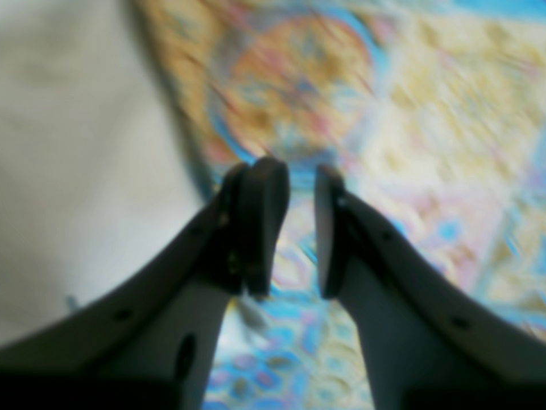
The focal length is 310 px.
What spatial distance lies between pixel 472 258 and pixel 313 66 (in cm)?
14.3

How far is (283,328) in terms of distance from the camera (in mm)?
198

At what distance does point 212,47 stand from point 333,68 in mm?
59

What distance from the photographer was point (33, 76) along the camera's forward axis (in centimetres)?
15.9

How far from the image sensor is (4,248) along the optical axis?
7.30 inches

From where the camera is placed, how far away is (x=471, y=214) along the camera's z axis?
0.171 metres

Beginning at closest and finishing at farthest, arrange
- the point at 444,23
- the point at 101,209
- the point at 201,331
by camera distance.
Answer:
the point at 201,331, the point at 444,23, the point at 101,209

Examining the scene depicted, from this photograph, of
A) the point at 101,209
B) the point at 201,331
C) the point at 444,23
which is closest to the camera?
the point at 201,331

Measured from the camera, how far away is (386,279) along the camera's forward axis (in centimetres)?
6.7

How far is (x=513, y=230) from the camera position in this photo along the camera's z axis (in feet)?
0.571

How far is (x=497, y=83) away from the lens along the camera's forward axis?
15.0cm

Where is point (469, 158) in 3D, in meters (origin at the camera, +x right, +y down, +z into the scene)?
(0.106, -0.025, 0.162)

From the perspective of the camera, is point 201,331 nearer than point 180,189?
Yes

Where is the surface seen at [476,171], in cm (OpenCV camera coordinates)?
(11.1, -1.8, 16.4)

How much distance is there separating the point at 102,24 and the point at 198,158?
75 mm

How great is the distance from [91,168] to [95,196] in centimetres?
1.5

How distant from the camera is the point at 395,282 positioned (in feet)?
0.209

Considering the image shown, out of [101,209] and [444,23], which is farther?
[101,209]

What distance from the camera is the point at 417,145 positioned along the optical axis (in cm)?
16.1

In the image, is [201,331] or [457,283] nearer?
[201,331]

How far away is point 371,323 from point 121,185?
0.148 meters

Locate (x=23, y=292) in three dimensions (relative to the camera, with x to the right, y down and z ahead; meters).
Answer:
(-0.144, 0.051, 0.186)
